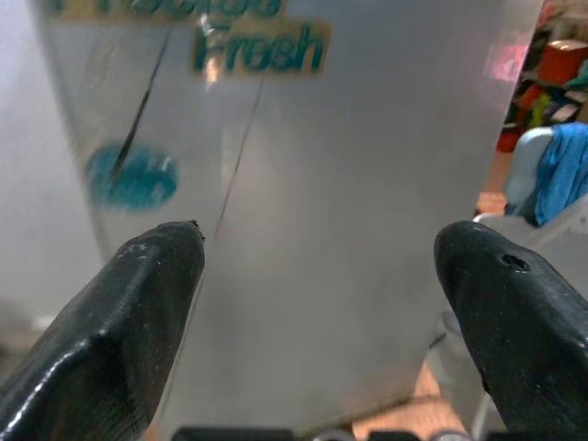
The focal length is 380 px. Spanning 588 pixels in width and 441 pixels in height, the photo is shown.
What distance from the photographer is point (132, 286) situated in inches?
2.55

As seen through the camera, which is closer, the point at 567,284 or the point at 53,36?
the point at 567,284

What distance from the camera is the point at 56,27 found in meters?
0.264

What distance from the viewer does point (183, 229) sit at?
9.3cm

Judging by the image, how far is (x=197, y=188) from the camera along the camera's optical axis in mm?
358

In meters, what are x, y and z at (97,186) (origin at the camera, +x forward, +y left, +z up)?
(0.329, 0.173, 0.030)

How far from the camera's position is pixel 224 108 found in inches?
12.79

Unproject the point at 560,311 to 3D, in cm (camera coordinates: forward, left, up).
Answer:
(6.1, -4.4, -1.5)

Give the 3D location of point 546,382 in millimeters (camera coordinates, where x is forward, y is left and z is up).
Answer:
(62, -42, -27)

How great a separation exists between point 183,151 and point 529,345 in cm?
31.5

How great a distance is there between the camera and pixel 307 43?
12.43 inches

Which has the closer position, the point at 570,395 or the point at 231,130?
the point at 570,395

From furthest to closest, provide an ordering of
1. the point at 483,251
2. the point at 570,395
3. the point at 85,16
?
the point at 85,16 > the point at 483,251 > the point at 570,395

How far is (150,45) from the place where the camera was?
282 millimetres

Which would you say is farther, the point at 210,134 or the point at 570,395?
the point at 210,134

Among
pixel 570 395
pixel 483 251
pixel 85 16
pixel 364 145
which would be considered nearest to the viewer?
pixel 570 395

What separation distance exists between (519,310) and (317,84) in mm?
305

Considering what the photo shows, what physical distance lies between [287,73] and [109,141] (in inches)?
6.34

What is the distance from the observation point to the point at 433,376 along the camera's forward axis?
811mm

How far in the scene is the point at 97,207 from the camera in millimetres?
337

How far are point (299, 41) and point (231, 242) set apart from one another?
208mm

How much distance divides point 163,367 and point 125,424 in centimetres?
1.3

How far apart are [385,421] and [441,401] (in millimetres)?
132
